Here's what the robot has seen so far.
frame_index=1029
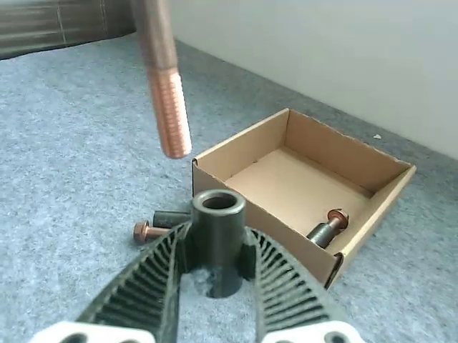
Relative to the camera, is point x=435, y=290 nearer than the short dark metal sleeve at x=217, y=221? no
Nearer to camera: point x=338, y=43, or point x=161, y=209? Point x=161, y=209 is closer.
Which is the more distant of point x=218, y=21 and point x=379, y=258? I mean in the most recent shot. Point x=218, y=21 is the farther one.
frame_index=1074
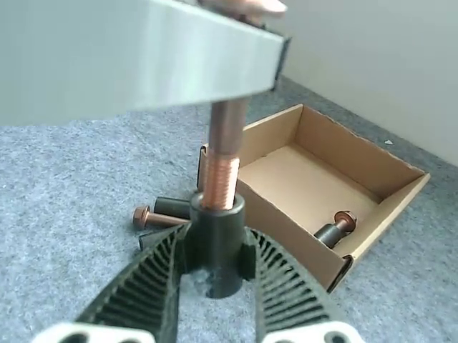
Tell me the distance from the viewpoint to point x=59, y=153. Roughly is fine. The depth is 32 cm.
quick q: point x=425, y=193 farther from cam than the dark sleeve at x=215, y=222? yes
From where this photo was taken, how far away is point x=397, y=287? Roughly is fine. Looks like 26 cm.
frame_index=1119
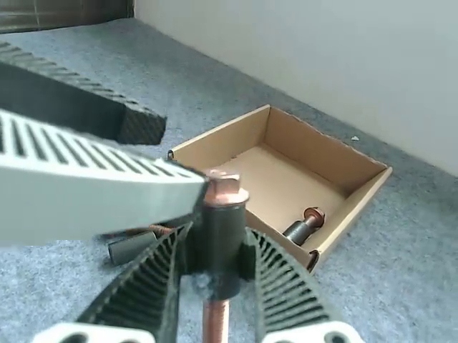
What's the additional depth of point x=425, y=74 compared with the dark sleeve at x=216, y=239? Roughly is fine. Point x=425, y=74 is farther by 29 cm.
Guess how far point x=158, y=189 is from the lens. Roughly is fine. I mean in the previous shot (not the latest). About 31 cm.
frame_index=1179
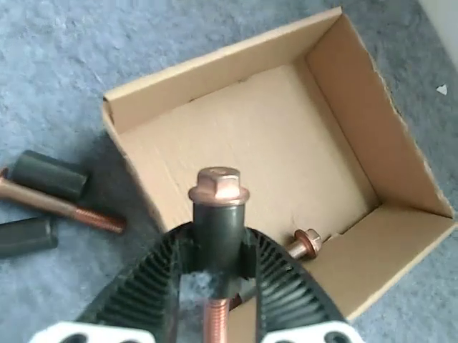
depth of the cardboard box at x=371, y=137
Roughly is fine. It's about 22 cm away.
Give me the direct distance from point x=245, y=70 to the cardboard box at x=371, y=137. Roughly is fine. Around 10 cm.
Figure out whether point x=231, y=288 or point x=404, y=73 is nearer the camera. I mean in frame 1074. Point x=231, y=288.
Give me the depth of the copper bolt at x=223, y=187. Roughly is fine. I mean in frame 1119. 10 cm.
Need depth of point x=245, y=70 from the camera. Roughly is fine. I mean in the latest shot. It's roughly 21 cm from the lens.
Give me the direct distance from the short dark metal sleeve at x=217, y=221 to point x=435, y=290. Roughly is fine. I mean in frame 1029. My estimate is 25 cm.
